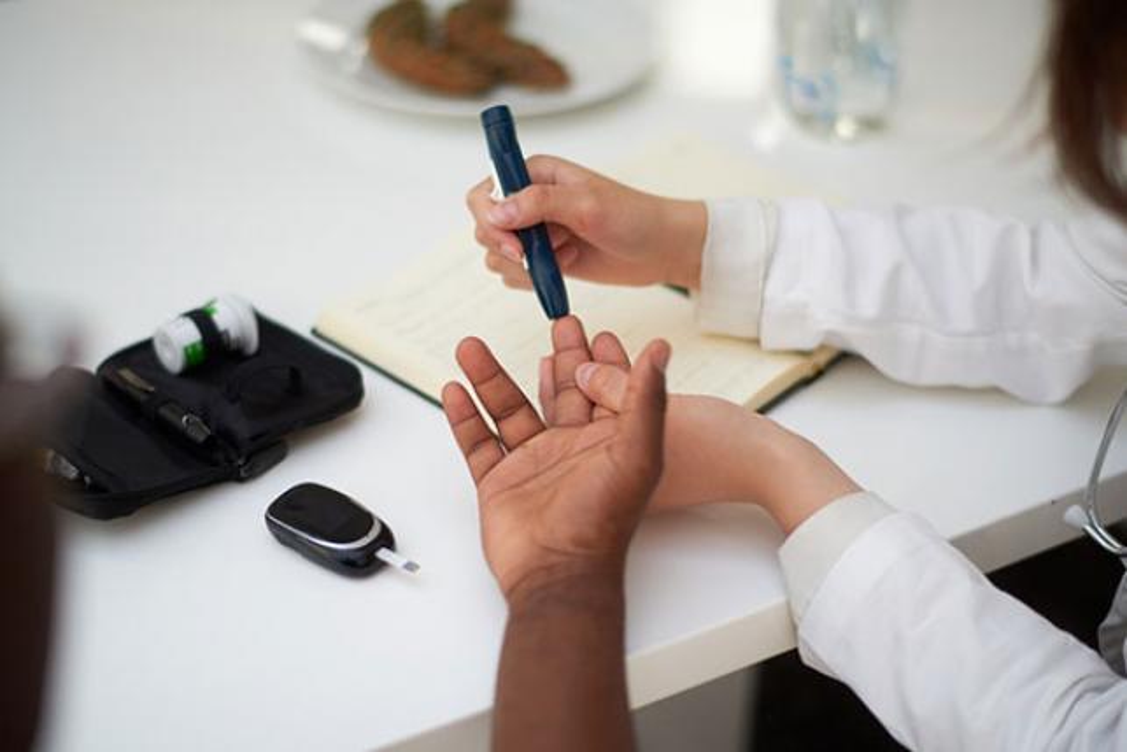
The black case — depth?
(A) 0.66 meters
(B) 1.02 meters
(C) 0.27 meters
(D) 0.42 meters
B
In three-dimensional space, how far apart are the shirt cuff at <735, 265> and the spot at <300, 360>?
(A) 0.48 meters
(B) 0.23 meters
B
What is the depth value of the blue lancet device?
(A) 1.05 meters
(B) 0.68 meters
A
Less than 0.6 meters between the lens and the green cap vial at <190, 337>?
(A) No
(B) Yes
A
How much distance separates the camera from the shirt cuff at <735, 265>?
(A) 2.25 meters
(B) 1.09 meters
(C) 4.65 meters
B
